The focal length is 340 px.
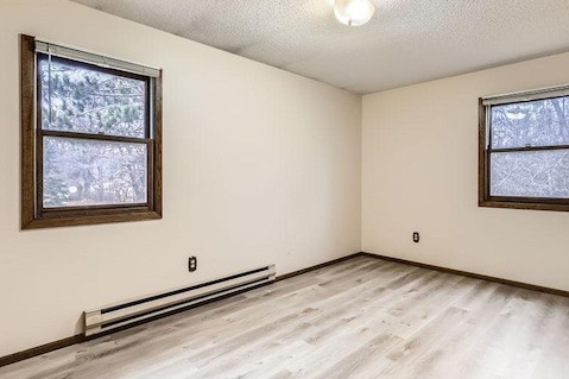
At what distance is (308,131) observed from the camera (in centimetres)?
425

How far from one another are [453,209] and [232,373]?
3269 mm

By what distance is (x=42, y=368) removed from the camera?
7.08ft

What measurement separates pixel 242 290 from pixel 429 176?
2717 mm

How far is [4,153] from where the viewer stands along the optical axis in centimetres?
221

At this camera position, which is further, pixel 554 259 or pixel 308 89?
pixel 308 89

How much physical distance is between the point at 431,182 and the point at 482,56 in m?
1.54

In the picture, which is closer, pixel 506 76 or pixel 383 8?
pixel 383 8

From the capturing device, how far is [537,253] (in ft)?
11.6

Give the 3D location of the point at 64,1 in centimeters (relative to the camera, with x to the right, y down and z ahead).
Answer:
(-155, -133, 243)

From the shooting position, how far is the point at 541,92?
3.44 meters

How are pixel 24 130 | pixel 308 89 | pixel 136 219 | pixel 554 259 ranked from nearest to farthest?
pixel 24 130 < pixel 136 219 < pixel 554 259 < pixel 308 89

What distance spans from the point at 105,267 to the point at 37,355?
67cm

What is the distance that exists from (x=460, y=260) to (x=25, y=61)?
4.58 meters

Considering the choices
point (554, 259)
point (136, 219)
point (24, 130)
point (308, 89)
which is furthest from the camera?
point (308, 89)

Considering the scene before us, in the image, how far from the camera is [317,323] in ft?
9.13

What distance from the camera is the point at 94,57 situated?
255cm

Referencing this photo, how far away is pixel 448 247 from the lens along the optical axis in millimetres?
4202

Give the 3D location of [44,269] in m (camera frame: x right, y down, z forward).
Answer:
(-1.65, 0.55, 2.36)

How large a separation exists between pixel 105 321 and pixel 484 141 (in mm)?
4132

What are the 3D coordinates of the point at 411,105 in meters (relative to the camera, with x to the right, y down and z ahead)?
(1.69, -1.12, 4.51)

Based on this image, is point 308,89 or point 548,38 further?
point 308,89

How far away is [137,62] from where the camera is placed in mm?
2766
